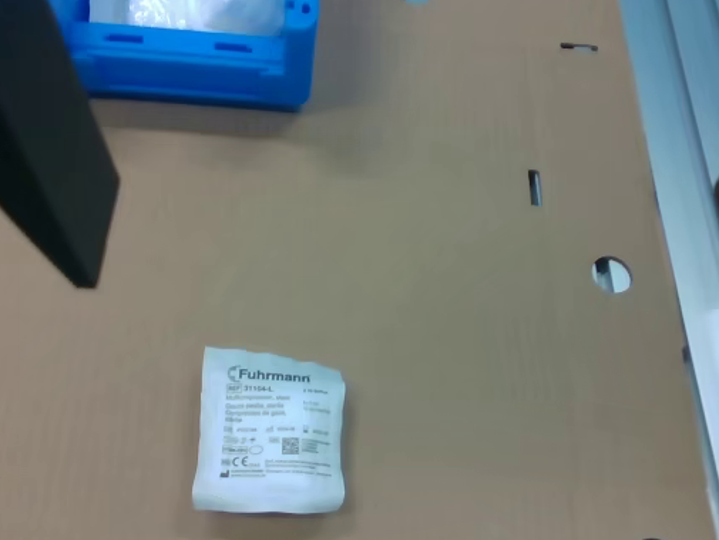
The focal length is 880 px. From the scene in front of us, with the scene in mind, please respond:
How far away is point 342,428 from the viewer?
1.520 feet

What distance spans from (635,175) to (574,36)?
0.396 feet

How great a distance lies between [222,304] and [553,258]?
200mm

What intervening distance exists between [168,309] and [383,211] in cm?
14.1

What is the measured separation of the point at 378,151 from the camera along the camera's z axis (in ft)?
1.819

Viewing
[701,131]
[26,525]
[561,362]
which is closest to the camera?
[26,525]

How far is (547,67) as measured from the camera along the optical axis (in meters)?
0.607

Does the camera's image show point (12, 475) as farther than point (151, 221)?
No

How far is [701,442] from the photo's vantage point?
19.06 inches

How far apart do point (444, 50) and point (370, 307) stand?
206 millimetres

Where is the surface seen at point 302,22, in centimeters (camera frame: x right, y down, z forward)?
(-2.9, -12.7, 45.5)

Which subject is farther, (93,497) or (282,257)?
(282,257)

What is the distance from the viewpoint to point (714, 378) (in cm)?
50.5

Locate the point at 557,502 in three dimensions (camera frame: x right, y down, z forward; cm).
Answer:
(10.4, 12.2, 45.8)

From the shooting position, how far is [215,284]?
496 millimetres

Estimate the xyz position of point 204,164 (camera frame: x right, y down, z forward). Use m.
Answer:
(-0.093, -0.063, 0.534)

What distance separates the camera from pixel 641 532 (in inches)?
17.92

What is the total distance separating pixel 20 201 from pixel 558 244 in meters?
0.466

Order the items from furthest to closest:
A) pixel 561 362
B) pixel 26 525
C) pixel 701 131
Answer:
pixel 701 131 > pixel 561 362 > pixel 26 525

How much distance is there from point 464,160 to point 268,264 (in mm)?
147

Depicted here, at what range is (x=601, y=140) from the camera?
58.1 centimetres

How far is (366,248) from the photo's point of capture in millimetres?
519

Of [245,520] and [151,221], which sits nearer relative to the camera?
[245,520]
